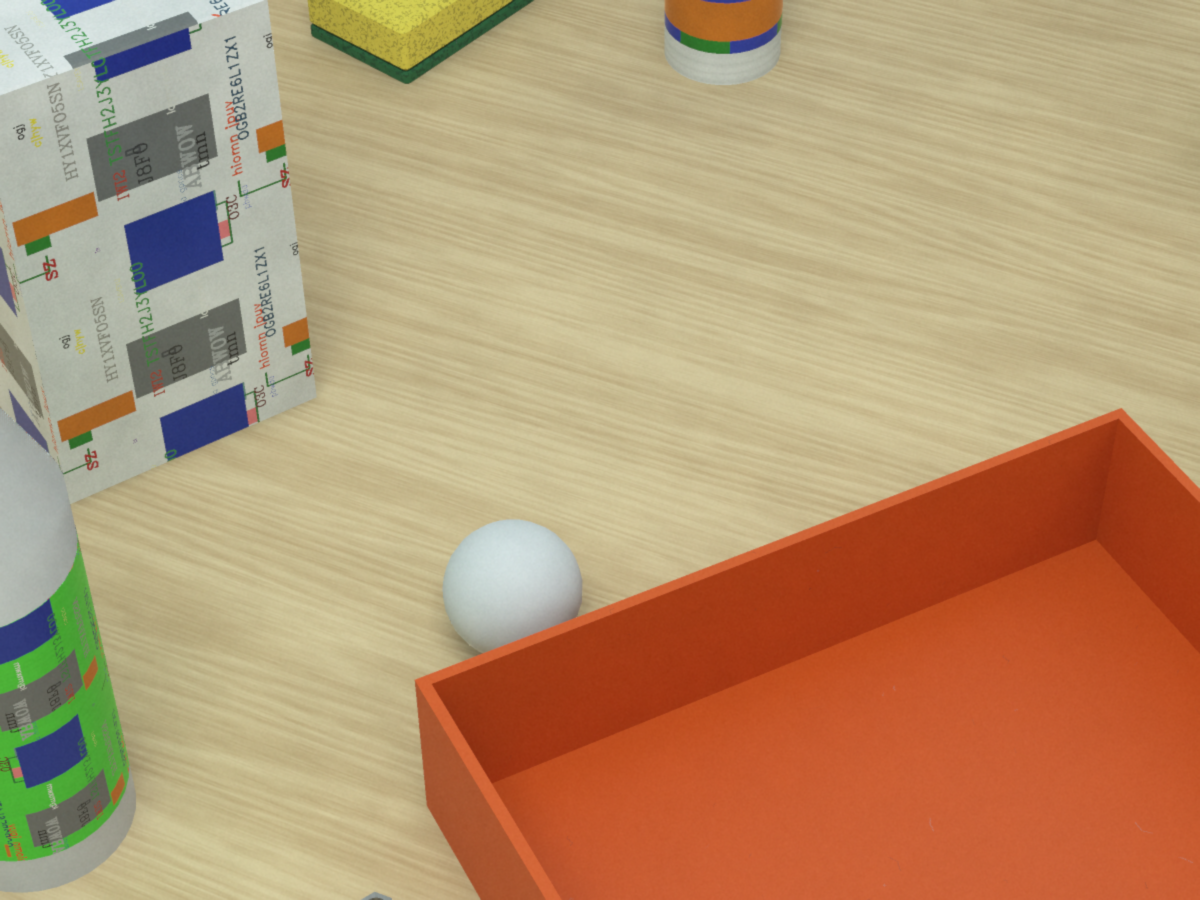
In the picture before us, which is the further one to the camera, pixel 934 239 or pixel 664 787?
pixel 934 239

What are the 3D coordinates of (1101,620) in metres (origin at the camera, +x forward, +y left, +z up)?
(0.776, -0.157, -0.053)

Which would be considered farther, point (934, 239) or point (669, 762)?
point (934, 239)

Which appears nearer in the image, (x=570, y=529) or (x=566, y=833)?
(x=566, y=833)

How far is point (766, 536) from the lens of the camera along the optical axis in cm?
80.8

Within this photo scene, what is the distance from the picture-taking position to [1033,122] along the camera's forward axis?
967 millimetres

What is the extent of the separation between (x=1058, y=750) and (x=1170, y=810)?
0.037 m

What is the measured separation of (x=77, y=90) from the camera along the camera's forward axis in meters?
0.724

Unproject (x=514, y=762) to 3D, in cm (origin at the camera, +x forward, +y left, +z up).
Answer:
(73.1, 2.5, -9.2)

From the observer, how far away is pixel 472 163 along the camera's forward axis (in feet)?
3.125

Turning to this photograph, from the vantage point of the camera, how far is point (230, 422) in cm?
84.1

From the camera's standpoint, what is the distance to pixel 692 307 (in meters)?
0.890

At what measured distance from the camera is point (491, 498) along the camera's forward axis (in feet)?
2.697

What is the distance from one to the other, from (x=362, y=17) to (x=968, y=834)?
437 mm

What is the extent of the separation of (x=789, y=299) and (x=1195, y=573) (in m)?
0.202

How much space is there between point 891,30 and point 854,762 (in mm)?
385

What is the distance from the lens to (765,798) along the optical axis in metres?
0.728
